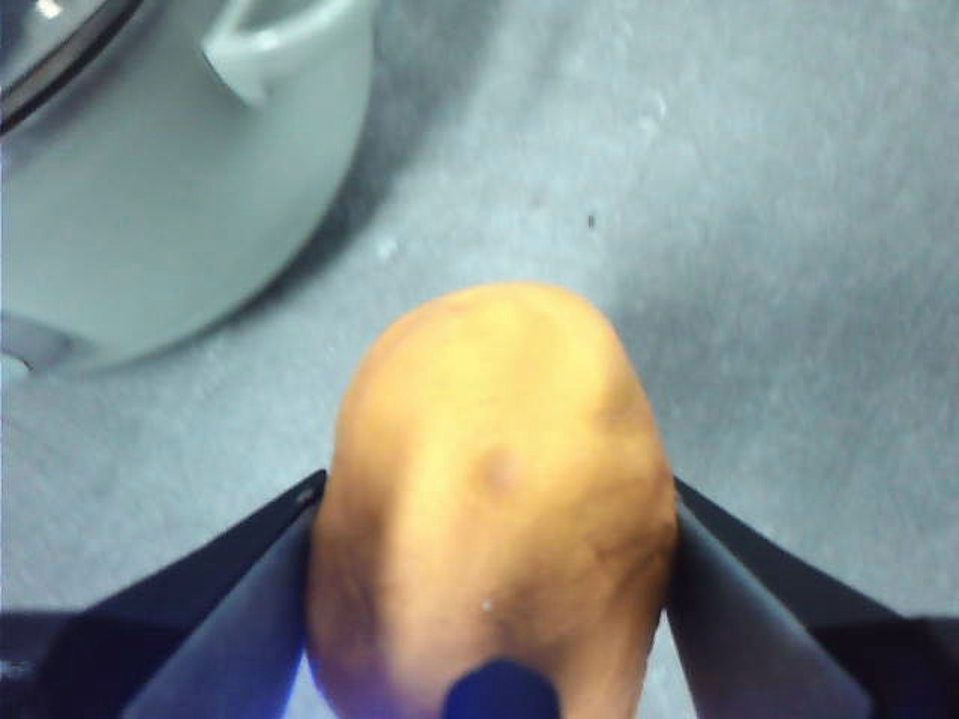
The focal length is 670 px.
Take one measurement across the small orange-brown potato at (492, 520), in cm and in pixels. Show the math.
Physical size ~ 5.5 cm
Opposite edges: (492, 285), (492, 656)
Size in the image = 656 - 285 = 371 px
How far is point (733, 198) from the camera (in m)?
0.279
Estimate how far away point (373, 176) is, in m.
0.294
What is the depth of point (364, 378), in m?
0.106
